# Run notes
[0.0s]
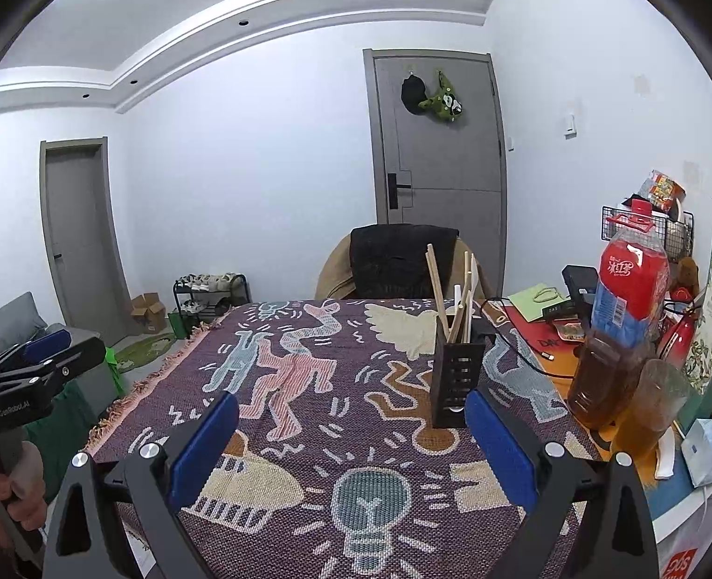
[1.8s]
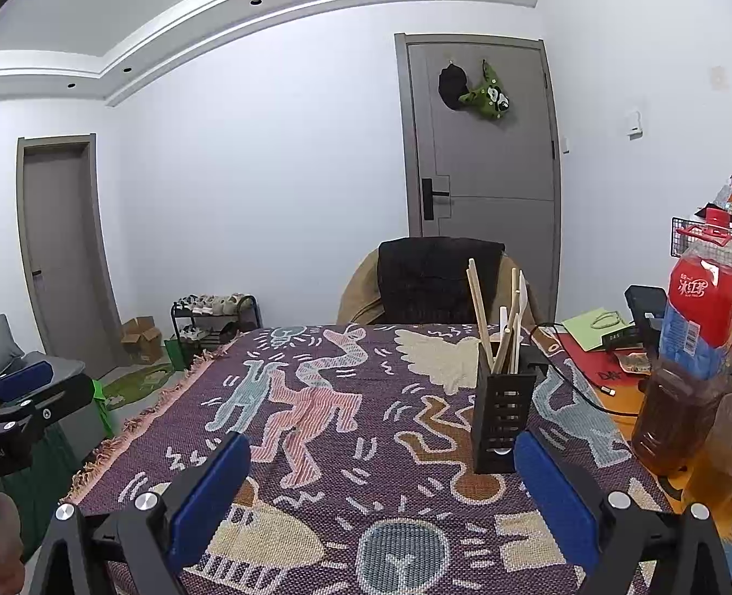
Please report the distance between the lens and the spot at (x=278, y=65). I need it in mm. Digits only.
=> 1660
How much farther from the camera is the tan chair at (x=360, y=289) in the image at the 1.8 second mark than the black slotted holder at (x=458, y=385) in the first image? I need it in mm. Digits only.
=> 559
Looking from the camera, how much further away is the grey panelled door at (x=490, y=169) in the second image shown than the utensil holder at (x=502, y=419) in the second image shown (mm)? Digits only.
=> 1386
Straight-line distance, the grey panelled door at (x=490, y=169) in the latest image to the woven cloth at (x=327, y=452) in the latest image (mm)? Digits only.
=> 1741
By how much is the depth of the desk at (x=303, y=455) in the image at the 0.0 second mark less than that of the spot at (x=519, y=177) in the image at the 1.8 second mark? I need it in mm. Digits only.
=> 1360
